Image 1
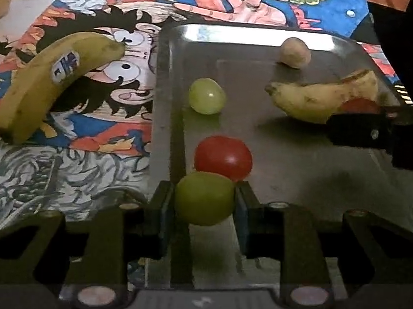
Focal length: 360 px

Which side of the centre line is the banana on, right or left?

Left.

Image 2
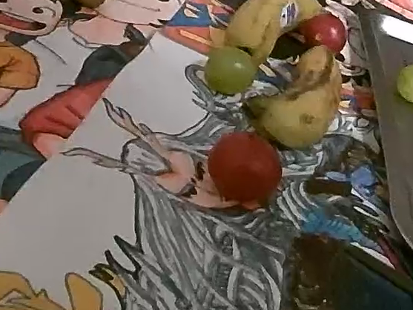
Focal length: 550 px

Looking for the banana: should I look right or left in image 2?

Right.

